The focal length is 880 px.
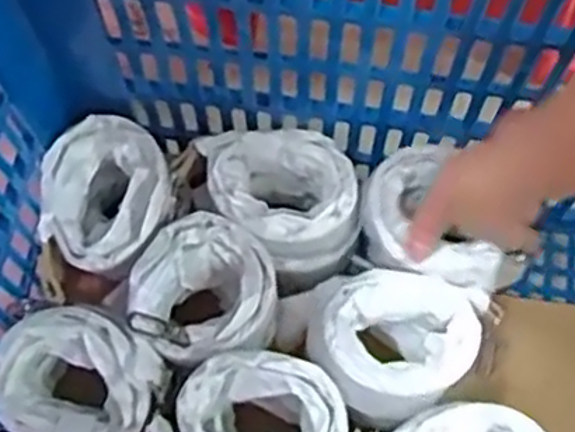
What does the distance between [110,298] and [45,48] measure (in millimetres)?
184

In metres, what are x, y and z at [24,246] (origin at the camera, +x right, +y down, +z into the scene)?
(-0.187, 0.021, 0.625)

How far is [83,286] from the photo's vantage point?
2.218 ft

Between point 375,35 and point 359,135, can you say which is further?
point 359,135

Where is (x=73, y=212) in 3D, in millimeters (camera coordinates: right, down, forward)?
(-149, -3, 610)

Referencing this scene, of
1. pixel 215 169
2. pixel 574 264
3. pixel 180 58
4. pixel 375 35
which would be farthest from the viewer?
pixel 574 264

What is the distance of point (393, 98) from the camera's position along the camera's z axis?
0.558m

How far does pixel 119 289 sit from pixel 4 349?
10.3 centimetres

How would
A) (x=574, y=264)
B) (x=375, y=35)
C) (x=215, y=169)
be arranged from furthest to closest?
(x=574, y=264) > (x=215, y=169) > (x=375, y=35)

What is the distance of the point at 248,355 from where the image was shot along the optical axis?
0.552m

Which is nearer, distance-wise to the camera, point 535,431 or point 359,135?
point 535,431

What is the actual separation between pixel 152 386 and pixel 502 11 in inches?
12.29

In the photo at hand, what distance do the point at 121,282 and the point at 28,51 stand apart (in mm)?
181

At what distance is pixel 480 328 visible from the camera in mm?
567

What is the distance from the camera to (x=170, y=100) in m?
0.604

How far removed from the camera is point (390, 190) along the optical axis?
58.6 centimetres

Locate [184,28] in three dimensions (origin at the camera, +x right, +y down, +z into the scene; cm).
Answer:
(-6.1, -11.1, 51.7)

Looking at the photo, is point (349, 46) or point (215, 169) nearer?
point (349, 46)

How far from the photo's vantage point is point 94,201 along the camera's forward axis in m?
0.657

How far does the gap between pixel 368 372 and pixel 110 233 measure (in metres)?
0.195

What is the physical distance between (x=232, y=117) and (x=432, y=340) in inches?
8.05

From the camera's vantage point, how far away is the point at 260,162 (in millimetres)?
623

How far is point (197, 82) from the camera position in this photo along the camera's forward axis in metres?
0.576
